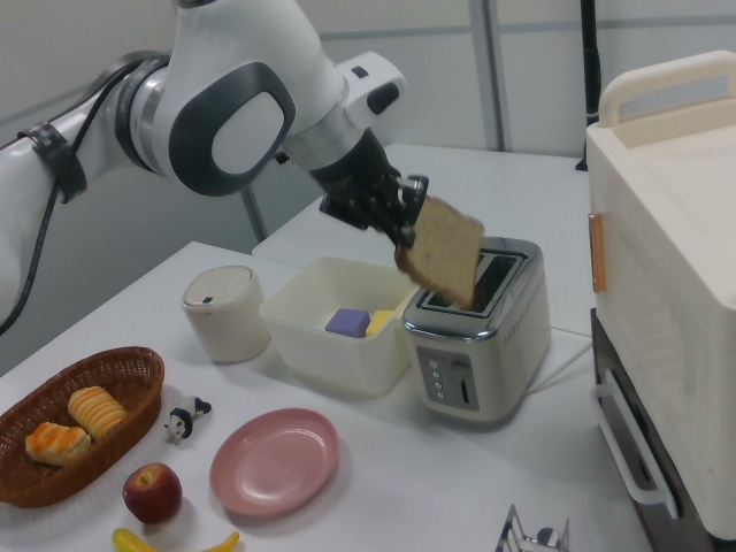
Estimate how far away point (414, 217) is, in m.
0.736
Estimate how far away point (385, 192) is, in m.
0.710
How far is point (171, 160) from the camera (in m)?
0.538
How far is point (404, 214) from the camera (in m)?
0.750
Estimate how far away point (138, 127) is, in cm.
56.2
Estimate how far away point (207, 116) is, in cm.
52.5
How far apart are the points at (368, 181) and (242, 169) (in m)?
0.159
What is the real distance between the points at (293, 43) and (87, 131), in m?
0.191
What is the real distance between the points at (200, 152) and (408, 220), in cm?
27.4
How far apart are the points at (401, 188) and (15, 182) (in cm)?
35.1
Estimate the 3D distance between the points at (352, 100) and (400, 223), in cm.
17.9
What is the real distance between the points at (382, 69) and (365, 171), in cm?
9.5
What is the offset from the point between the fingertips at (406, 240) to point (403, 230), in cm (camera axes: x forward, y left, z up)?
-3.1, 0.6, 1.0
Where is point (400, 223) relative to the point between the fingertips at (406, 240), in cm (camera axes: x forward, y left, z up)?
-4.4, 0.9, 1.7
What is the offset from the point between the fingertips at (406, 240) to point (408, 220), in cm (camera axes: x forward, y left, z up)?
-6.1, 0.1, 1.9
